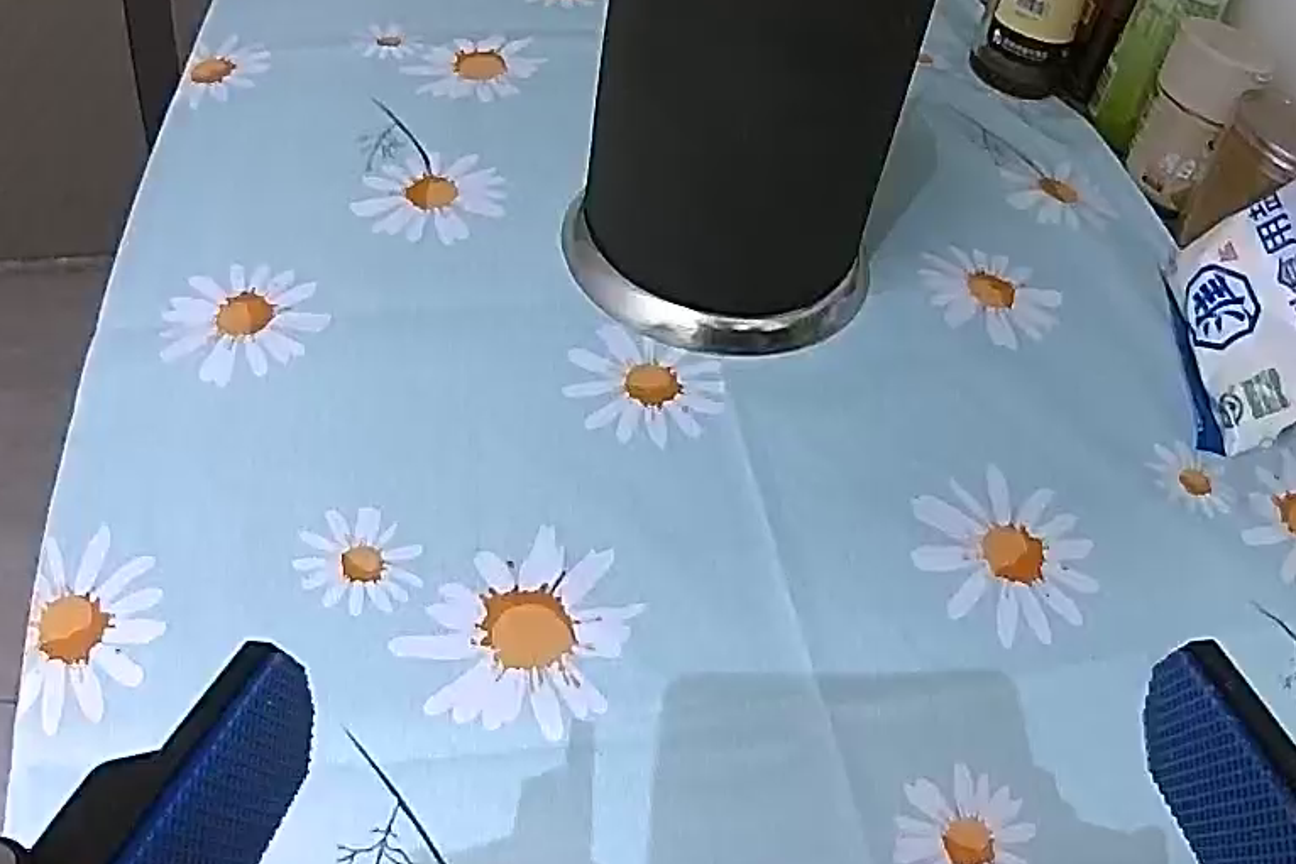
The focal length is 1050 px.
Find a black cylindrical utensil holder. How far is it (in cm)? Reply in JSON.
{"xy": [763, 24], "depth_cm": 29.2}
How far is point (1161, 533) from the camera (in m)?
0.346
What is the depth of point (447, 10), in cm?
52.2
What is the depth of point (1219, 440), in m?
0.384
